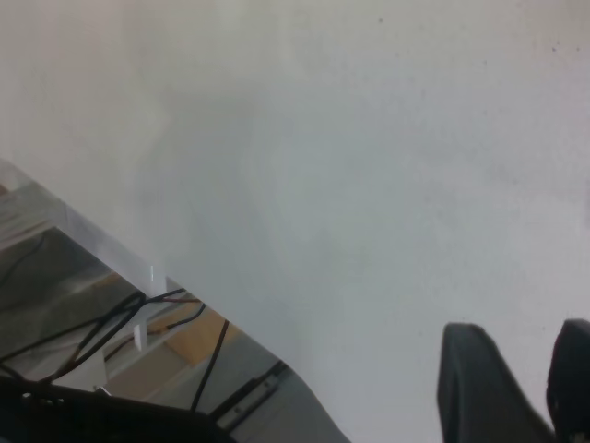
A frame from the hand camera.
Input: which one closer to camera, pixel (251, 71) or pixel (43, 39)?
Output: pixel (251, 71)
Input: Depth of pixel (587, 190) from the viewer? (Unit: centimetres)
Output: approx. 17.9 cm
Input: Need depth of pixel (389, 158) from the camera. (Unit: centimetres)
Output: approx. 22.3 cm
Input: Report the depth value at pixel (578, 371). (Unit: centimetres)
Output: approx. 11.5 cm
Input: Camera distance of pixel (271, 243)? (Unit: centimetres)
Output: approx. 29.4 cm
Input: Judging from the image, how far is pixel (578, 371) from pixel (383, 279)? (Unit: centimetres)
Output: approx. 13.7 cm
